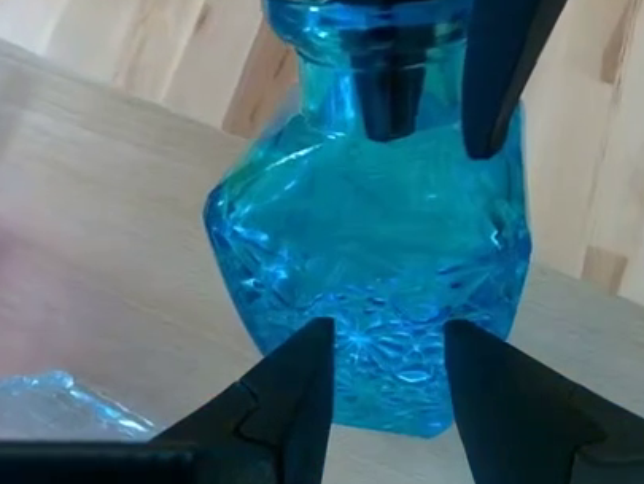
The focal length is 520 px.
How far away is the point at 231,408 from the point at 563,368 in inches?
6.71

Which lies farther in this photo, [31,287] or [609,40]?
[609,40]

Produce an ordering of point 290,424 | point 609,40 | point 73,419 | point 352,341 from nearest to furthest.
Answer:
point 290,424 → point 352,341 → point 73,419 → point 609,40

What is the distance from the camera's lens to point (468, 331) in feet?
0.315

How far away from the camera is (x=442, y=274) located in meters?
0.102

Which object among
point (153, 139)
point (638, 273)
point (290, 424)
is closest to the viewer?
point (290, 424)

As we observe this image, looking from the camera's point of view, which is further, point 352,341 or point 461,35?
point 352,341

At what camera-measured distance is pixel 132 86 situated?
36.7 centimetres

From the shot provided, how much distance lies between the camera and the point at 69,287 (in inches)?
7.78

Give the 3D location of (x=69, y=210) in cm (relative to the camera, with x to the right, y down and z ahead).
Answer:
(-9.7, -1.2, 20.3)

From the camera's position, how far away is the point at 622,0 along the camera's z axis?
387 mm

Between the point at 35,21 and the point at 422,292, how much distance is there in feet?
1.266

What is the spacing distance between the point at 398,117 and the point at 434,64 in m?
0.011

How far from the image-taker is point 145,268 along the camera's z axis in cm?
20.0

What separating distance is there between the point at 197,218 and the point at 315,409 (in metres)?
0.140

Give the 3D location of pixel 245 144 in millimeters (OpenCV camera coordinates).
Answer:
(-30, -39, 209)

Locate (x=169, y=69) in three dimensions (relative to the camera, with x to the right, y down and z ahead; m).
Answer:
(-0.107, -0.121, 0.370)

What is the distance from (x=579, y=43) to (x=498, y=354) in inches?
14.94

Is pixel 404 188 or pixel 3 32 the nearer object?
pixel 404 188

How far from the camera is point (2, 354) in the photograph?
0.192 meters

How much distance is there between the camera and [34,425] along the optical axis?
0.187 m

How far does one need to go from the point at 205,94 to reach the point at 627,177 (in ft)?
1.014

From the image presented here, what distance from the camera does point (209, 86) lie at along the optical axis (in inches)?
14.50
